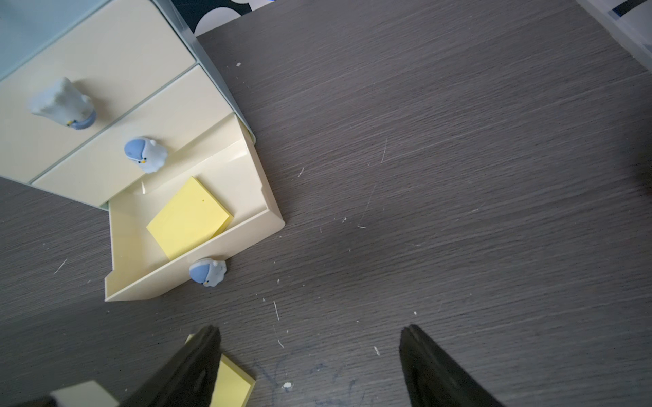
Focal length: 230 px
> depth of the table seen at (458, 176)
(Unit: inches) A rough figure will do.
8 inches
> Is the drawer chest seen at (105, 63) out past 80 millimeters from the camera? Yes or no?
Yes
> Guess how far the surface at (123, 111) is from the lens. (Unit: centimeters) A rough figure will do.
18 centimeters
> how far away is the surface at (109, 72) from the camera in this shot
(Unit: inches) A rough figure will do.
6 inches
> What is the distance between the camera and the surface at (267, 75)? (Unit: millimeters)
327 millimeters
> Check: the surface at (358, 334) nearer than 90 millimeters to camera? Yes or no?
No
